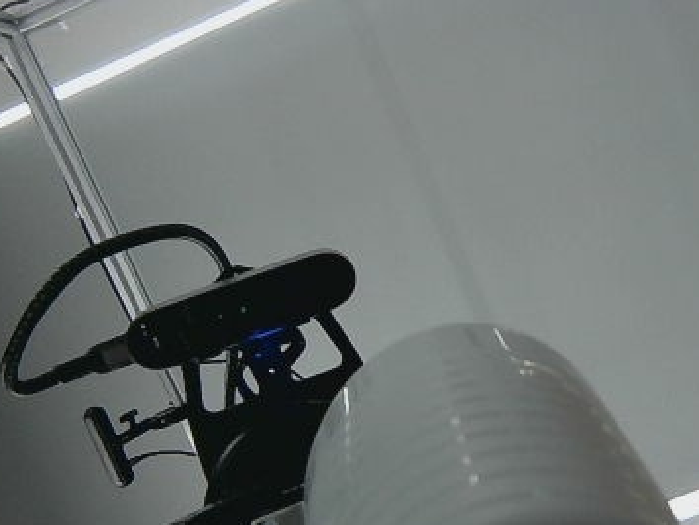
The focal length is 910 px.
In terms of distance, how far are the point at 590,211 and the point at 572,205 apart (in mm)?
48

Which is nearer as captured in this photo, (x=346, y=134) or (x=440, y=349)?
(x=440, y=349)

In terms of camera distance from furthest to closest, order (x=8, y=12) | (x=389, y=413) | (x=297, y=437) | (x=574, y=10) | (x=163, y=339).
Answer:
(x=574, y=10)
(x=8, y=12)
(x=163, y=339)
(x=297, y=437)
(x=389, y=413)

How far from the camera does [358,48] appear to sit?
91.21 inches

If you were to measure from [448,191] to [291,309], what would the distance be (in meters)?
2.003

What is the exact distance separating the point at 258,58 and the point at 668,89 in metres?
1.029

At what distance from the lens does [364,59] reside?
2.318 meters

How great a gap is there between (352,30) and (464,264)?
650 millimetres

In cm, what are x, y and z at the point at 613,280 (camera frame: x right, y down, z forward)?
(67.7, 4.4, 229.4)

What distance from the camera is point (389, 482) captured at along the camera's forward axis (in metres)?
0.138

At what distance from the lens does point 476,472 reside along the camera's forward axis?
12.7cm

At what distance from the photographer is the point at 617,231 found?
227.7 centimetres

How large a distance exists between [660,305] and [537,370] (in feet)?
7.411

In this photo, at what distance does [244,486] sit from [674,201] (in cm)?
213.3

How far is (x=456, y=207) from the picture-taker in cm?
232.9

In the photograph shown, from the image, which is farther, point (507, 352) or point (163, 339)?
point (163, 339)

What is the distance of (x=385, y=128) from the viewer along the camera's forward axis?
2330mm

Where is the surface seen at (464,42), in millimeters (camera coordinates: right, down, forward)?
(286, -547, 2277)

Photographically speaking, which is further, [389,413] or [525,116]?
[525,116]

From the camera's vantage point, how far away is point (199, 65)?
237.7cm

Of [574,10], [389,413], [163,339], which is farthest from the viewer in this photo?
[574,10]

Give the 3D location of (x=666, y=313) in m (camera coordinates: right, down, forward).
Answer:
(0.816, 0.131, 2.285)

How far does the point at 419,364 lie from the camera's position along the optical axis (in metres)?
0.169
